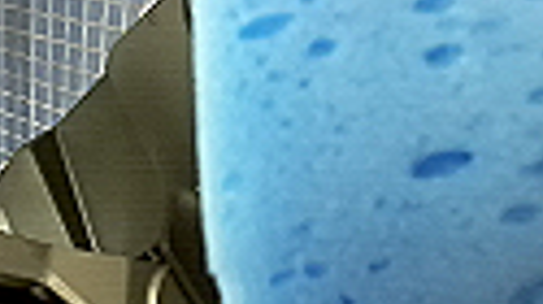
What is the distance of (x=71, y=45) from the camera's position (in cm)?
79.6

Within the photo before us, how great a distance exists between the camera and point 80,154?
0.536 m

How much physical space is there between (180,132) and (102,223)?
0.221m

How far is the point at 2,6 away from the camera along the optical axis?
33.30 inches

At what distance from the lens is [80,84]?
0.811 m

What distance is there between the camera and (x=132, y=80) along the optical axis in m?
0.418

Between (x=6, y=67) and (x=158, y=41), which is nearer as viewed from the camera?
(x=158, y=41)

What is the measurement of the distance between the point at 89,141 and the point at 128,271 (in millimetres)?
244

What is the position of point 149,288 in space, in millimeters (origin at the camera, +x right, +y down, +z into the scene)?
(-115, 129, 352)

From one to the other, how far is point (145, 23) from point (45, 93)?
60.4 cm

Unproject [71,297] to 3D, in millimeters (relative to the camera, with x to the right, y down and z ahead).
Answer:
(-174, 127, 321)

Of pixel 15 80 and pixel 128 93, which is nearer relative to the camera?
pixel 128 93

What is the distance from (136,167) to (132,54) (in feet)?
0.471

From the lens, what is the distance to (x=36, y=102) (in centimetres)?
87.8

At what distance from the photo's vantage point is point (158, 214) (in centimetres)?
46.1

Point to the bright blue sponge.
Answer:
(410, 141)

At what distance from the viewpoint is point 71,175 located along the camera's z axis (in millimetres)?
542

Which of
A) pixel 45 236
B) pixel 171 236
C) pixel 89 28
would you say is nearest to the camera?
pixel 171 236
